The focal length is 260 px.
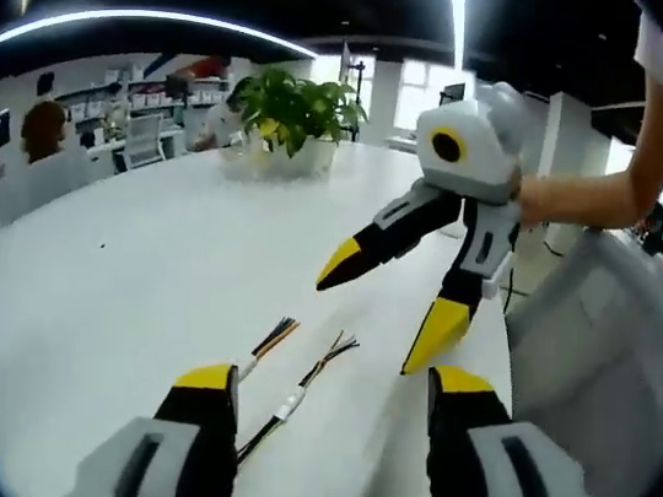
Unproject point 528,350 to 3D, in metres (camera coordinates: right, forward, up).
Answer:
(0.229, 0.221, -0.120)

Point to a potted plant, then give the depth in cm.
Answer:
[297, 109], 62.0 cm

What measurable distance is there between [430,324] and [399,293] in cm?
17.4

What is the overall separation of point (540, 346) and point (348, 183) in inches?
25.10

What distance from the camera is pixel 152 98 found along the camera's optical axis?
10.997ft

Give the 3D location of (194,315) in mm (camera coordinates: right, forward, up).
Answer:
(-142, 236, -70)

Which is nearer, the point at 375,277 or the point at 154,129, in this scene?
the point at 375,277

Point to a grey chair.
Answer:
(573, 350)

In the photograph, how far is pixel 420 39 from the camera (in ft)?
11.27

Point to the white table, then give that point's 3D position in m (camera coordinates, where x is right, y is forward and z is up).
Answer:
(119, 249), at (-0.339, 0.313, -0.003)

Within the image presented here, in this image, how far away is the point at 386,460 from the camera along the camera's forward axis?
135 mm

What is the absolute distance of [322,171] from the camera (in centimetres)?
73.7

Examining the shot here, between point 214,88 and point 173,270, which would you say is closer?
point 173,270

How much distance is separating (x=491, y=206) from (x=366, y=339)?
0.17 m

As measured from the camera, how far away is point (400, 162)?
1240mm

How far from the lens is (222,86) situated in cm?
450.2

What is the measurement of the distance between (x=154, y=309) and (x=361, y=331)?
0.740ft

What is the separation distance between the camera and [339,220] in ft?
1.61

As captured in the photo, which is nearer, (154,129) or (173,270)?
(173,270)

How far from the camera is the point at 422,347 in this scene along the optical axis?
0.13m
